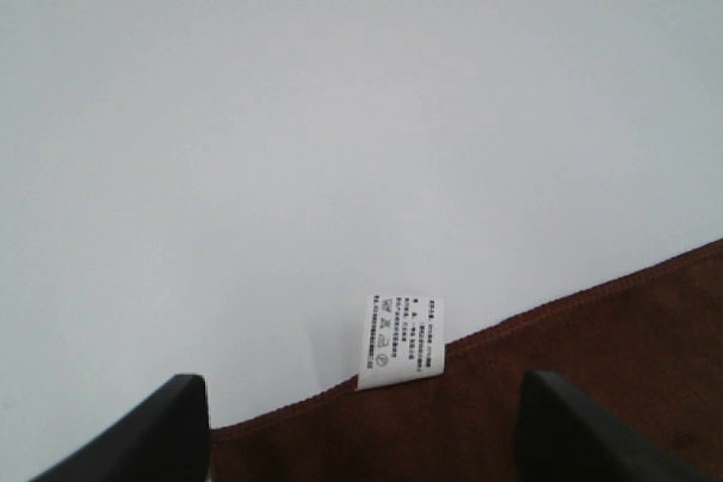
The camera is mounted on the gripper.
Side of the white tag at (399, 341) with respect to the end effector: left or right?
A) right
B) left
A

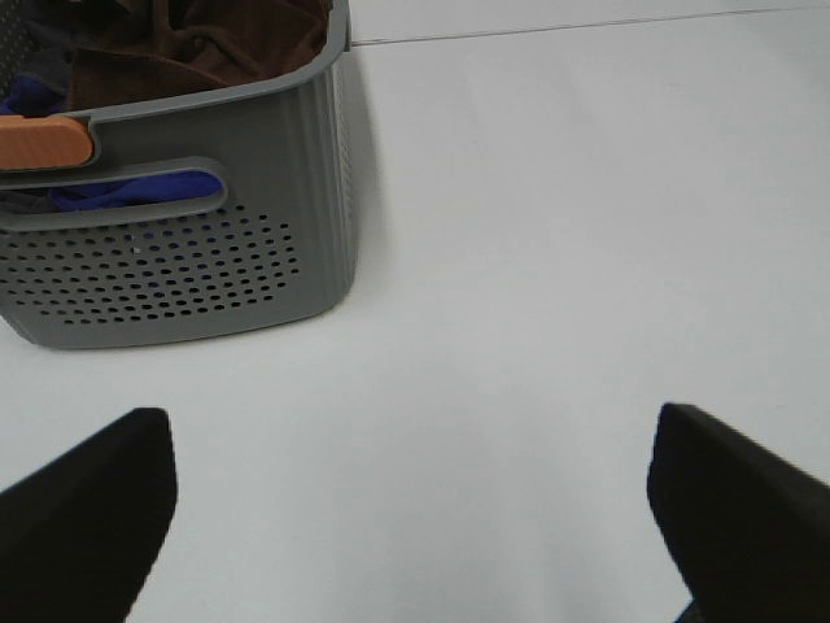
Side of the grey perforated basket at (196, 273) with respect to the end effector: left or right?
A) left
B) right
A

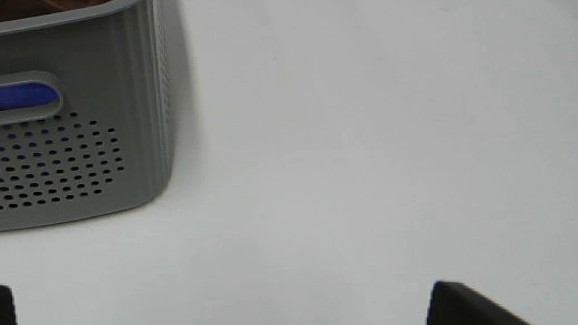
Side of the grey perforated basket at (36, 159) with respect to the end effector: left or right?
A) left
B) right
A

